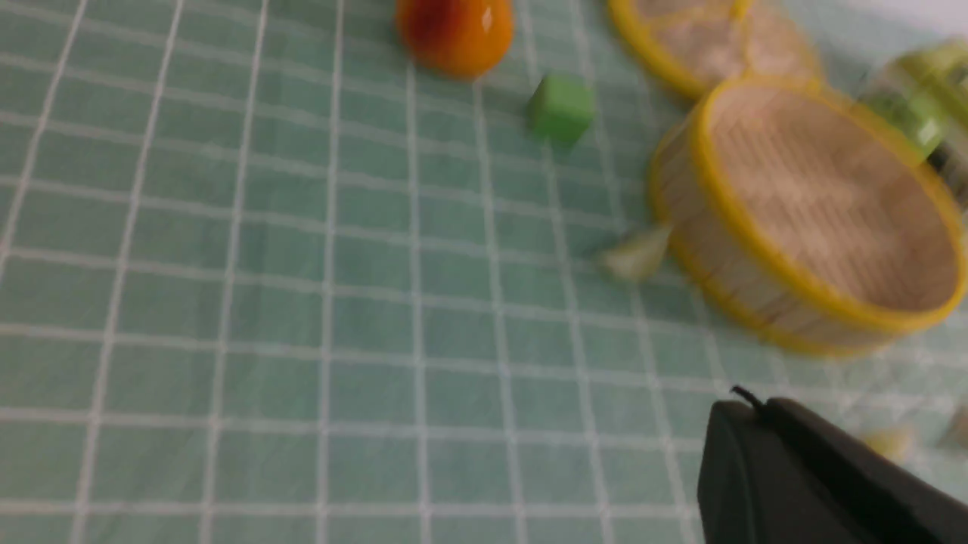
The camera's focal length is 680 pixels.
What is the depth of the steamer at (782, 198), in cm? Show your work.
Actual size ~ 21.4 cm
Edges: (684, 120), (938, 323)
Apparent size = sqrt((938 - 684)**2 + (323 - 120)**2) = 325 px
Depth = focal length * actual size / apparent size = 680 * 21.4 / 325 = 44.8 cm
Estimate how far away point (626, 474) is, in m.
0.383
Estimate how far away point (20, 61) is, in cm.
37.5
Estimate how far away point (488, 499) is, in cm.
34.8
